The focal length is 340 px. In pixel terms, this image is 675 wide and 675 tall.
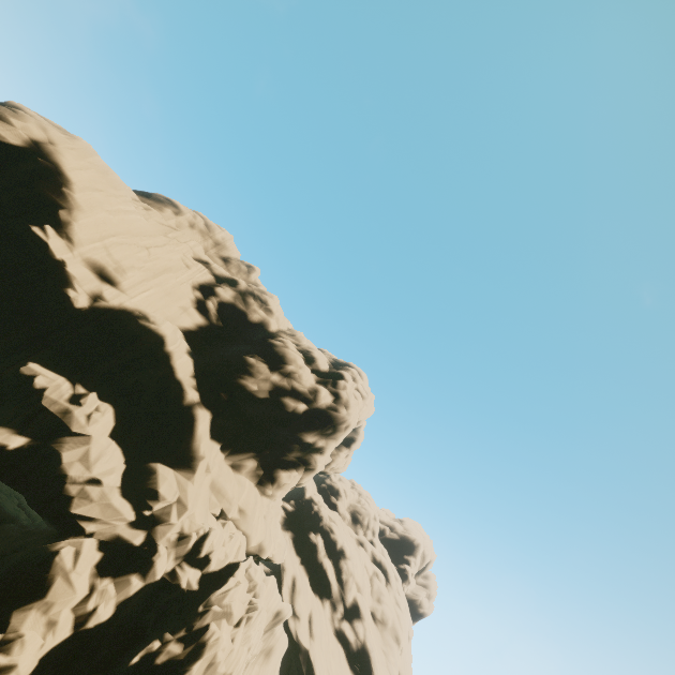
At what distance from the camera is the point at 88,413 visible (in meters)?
18.1

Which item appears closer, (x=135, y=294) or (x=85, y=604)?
(x=85, y=604)

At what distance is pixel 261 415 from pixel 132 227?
56.3 ft

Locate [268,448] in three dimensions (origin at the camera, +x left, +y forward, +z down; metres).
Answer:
(5.27, 25.95, 8.39)

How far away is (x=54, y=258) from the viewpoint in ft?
65.9

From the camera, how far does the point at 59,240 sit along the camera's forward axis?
20433 mm

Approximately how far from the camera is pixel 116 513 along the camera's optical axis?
15910mm

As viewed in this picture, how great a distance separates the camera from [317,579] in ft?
127

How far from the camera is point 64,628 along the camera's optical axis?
43.8 feet

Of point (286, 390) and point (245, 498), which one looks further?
point (286, 390)

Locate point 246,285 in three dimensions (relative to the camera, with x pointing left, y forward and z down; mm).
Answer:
(9604, 36043, -5456)

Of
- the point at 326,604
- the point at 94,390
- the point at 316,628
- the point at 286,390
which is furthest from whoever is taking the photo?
the point at 326,604

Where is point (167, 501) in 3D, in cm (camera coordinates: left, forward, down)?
(879, 1770, 848)

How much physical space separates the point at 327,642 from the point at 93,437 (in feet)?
101

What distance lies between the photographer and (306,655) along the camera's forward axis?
30.2 m

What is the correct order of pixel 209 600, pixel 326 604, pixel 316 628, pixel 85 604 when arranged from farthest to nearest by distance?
pixel 326 604 > pixel 316 628 > pixel 209 600 > pixel 85 604

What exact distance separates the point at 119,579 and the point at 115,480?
4256 millimetres

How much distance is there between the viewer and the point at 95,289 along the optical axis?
21.7 metres

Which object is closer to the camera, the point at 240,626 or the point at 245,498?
the point at 240,626

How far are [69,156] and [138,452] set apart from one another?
19278 mm

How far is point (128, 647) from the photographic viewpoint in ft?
48.1

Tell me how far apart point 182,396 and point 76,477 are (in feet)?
23.0

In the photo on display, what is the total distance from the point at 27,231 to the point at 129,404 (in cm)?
1139
